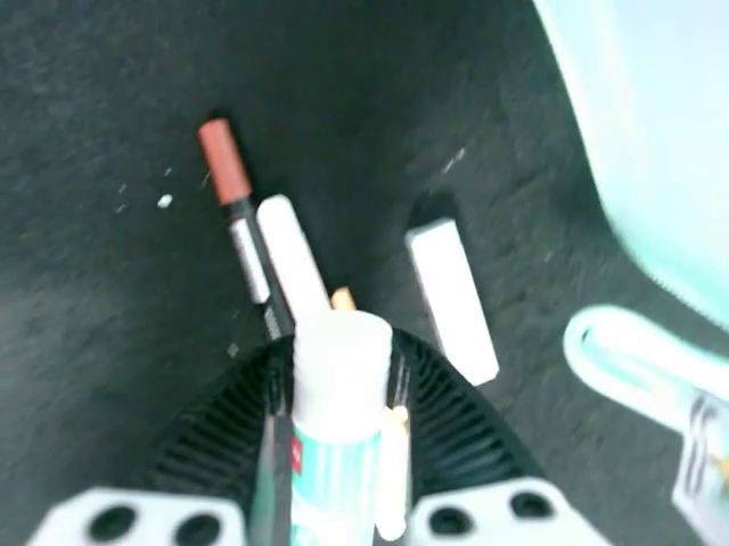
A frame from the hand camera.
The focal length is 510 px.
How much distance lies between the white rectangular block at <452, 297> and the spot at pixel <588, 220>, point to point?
6.6 cm
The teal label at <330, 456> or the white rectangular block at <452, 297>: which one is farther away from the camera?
the white rectangular block
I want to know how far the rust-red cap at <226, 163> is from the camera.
18.3 cm
